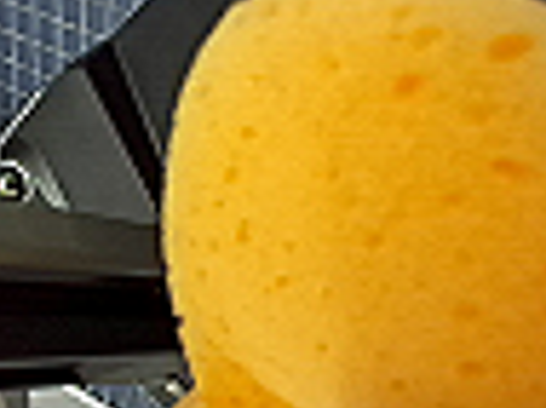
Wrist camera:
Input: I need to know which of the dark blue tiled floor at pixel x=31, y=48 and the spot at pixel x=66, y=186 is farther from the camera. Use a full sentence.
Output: Of the two, the dark blue tiled floor at pixel x=31, y=48 and the spot at pixel x=66, y=186, the farther is the dark blue tiled floor at pixel x=31, y=48.
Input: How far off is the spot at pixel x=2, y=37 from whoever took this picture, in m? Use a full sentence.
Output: Seen from the camera, the spot at pixel x=2, y=37 lies at a depth of 0.948 m.
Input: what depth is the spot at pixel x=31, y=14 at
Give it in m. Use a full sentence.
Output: The distance from the camera to the spot at pixel x=31, y=14 is 0.898 m.
